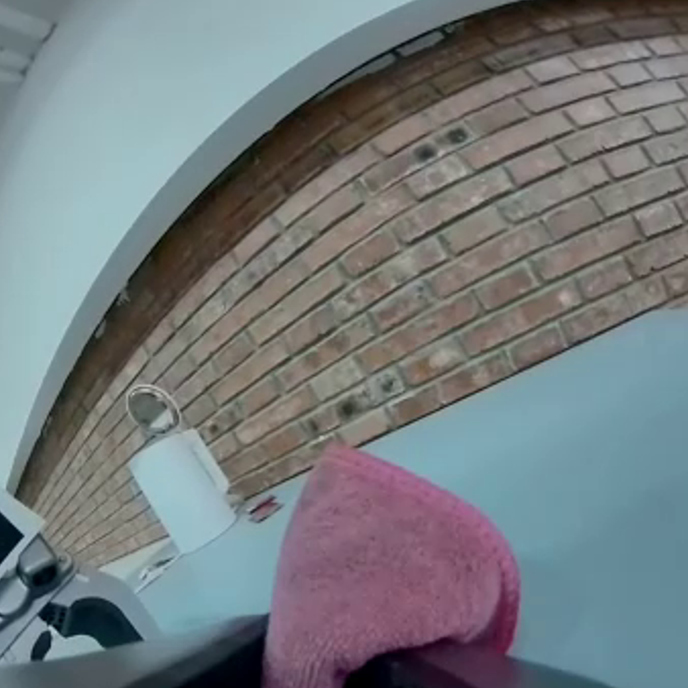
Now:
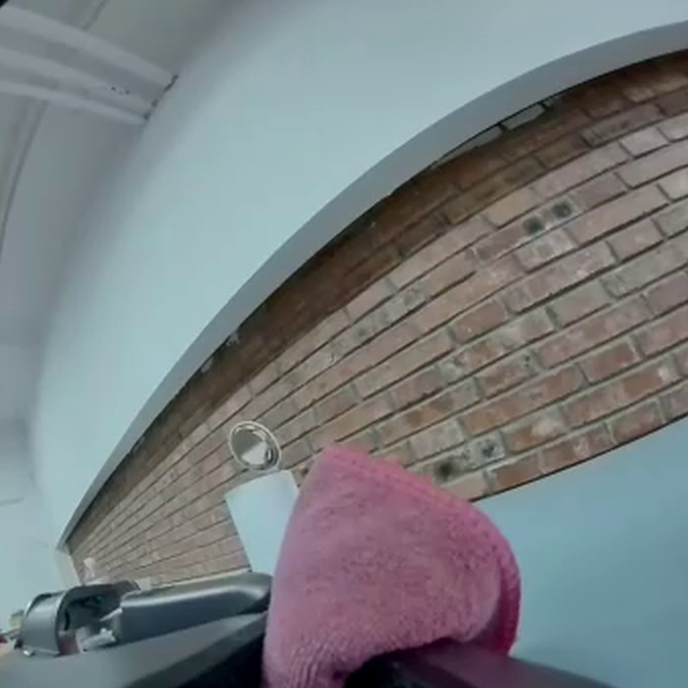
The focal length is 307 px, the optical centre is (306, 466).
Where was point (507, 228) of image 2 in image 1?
[398, 156]
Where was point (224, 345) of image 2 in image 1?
[115, 304]
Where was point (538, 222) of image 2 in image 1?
[430, 149]
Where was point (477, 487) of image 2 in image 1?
[380, 423]
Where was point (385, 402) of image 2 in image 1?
[281, 346]
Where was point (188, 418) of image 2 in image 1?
[90, 389]
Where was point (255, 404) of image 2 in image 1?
[153, 364]
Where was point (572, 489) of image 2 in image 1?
[468, 417]
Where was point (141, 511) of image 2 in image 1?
[64, 495]
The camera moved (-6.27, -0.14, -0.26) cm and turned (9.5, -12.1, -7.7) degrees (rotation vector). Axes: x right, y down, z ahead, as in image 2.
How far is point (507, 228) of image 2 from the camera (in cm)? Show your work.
Match in image 1: (398, 156)
Lens distortion: too large to triangulate
Depth ≈ 44.0 cm
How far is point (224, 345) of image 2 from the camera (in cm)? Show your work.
Match in image 1: (115, 304)
Lens distortion: too large to triangulate
Depth ≈ 92.3 cm
